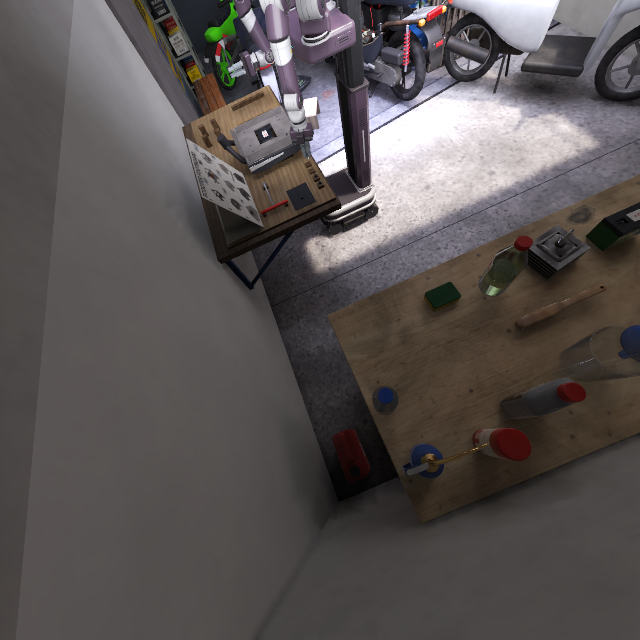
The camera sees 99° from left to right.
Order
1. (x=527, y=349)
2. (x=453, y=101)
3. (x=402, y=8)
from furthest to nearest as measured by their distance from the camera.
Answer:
(x=453, y=101) > (x=402, y=8) > (x=527, y=349)

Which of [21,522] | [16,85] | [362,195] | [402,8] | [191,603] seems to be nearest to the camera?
[21,522]

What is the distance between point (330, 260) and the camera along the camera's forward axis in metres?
2.14

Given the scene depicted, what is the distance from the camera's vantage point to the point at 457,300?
87.5 centimetres

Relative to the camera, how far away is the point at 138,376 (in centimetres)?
51.2

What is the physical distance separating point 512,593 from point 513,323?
0.68 m

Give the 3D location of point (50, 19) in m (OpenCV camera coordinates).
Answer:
(-0.769, -0.857, 0.773)

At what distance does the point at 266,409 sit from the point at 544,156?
2.74 meters

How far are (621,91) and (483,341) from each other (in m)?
2.88

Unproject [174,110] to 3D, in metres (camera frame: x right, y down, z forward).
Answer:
(-0.980, -1.412, 1.825)

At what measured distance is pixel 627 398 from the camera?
0.70 meters

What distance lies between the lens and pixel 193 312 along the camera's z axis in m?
0.83

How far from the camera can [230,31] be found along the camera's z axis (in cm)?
312.2

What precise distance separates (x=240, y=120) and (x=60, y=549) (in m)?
2.01

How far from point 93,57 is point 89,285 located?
102.8cm

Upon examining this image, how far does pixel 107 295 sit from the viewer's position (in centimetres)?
52.6

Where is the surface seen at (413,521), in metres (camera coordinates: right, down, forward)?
(0.259, 0.558, 0.750)

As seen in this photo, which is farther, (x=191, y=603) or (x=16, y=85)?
(x=16, y=85)

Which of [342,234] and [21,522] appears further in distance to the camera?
[342,234]

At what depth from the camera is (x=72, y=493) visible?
0.33 metres

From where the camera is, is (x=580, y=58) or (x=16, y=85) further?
(x=580, y=58)

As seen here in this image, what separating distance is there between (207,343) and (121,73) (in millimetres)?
1255

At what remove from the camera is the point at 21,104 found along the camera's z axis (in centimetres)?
52.6
